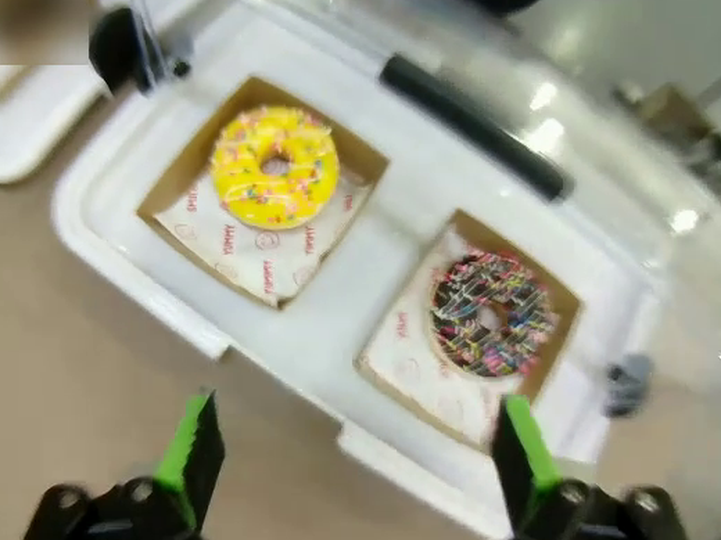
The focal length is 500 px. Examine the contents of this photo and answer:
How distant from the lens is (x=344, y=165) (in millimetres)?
378

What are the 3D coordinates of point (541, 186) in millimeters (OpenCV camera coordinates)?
(76, -35, 200)

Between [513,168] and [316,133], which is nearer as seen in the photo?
[513,168]

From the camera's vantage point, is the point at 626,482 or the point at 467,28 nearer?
the point at 467,28

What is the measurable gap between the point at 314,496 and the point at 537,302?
0.709 ft

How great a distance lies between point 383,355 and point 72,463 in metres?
0.249

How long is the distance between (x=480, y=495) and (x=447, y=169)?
0.853 ft

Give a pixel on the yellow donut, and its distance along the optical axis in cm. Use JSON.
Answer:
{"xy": [275, 166], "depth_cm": 37.6}

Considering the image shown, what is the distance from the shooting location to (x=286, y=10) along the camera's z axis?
21.7 cm

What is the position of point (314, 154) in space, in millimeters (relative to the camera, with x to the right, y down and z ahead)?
(-33, -83, 354)

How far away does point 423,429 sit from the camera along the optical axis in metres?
0.355

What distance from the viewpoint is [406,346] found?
1.205ft

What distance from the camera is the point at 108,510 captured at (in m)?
0.087

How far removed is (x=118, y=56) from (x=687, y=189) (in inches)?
16.42

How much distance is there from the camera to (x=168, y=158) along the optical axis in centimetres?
36.4

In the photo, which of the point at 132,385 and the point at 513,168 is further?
the point at 132,385

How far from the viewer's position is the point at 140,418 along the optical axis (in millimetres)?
330

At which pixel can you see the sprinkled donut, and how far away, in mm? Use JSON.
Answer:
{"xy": [491, 315], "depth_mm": 358}

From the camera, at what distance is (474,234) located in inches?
14.65
